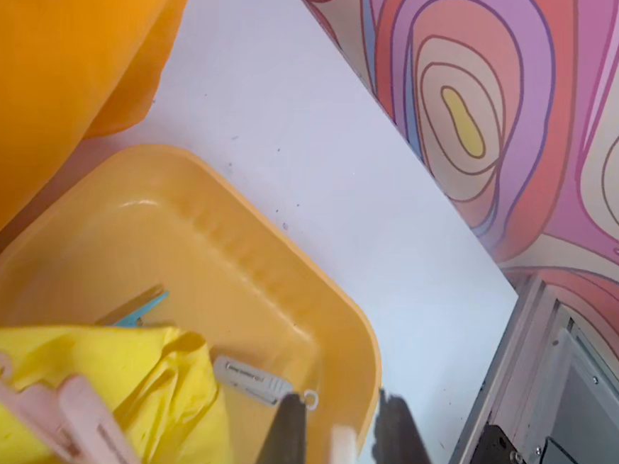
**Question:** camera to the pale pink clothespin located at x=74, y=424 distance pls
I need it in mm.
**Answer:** around 202 mm

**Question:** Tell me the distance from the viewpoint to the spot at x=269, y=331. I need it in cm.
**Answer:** around 40.2 cm

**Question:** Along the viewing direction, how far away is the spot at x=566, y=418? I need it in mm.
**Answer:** around 561 mm

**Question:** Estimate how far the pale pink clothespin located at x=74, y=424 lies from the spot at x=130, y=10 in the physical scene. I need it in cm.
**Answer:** around 14.9 cm

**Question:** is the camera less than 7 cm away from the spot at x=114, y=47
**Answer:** no

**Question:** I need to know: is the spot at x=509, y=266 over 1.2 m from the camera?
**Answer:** no

